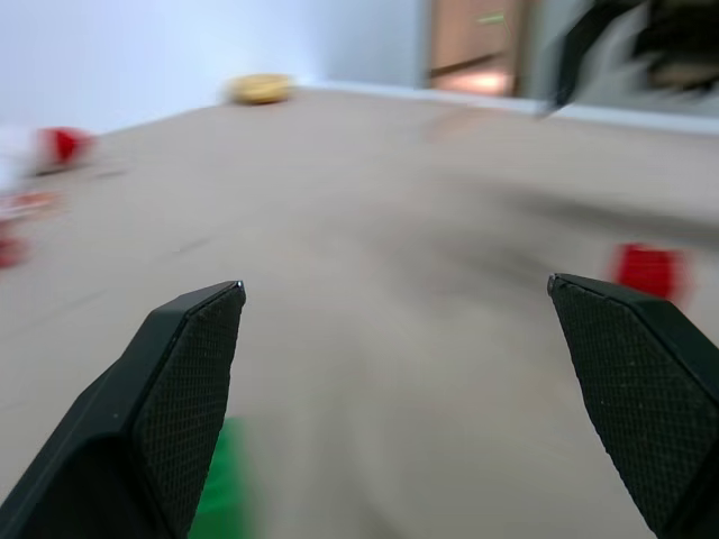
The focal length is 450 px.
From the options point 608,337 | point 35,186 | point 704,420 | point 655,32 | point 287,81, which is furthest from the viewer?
point 287,81

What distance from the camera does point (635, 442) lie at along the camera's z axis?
0.235 feet

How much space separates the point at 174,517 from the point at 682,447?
0.07m

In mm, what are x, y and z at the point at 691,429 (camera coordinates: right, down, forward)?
(46, 22, 60)

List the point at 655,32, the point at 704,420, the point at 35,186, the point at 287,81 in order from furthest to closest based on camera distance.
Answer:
the point at 287,81 → the point at 35,186 → the point at 655,32 → the point at 704,420

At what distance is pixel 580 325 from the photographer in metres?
0.09

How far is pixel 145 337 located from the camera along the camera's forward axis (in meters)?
0.07

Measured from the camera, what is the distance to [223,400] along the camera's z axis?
0.283 feet

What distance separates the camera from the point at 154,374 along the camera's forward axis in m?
0.06

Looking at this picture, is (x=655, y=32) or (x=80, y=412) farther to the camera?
(x=655, y=32)

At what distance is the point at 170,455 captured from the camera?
6.4 centimetres

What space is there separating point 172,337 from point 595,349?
0.07 m

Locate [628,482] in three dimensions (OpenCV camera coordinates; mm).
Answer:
(45, 36, 73)

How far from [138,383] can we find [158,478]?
0.01m

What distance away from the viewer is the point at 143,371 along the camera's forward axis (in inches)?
2.46

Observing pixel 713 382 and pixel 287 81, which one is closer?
pixel 713 382

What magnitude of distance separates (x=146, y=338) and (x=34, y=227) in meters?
0.41

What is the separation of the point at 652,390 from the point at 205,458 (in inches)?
2.91

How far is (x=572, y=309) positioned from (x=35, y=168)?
0.56 m

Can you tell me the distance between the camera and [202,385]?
0.249ft

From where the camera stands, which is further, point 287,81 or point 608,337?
point 287,81

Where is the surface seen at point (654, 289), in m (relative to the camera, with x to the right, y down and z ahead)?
(0.143, 0.009, 0.212)

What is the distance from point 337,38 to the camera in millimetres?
885
